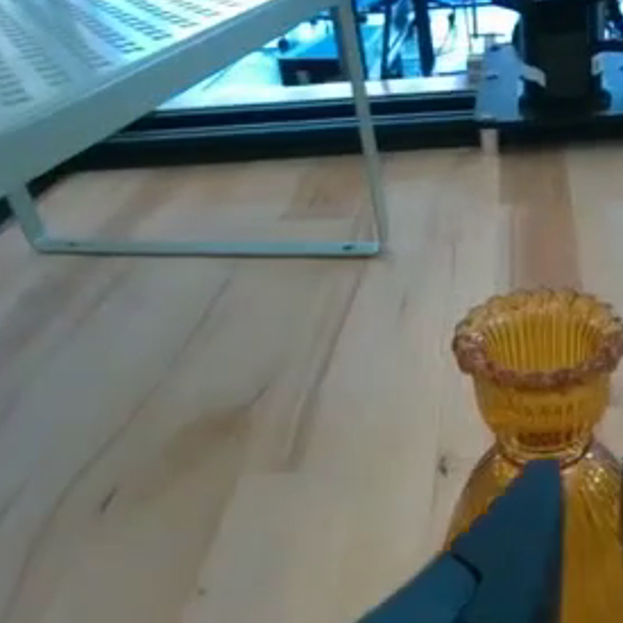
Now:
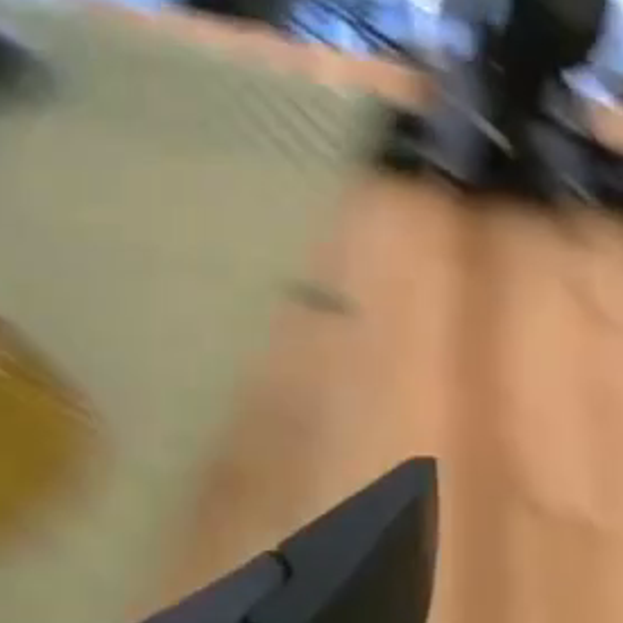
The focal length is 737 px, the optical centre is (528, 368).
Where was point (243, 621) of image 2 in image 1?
on the gripper
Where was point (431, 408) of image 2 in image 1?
hidden
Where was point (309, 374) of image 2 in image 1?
[340, 328]
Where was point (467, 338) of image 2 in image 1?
[535, 270]
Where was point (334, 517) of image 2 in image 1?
on the gripper
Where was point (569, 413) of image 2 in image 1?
out of view
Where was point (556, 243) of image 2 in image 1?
out of view
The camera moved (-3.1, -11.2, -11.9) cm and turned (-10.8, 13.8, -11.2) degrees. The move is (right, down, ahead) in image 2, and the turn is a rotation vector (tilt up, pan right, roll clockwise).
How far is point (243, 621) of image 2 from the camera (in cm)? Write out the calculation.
Same point in image 1: it moves with the camera, so can't triangulate
Depth ≈ 6.0 cm
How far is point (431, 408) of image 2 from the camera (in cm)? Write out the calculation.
Same point in image 1: hidden, so can't triangulate
Depth ≈ 43.7 cm
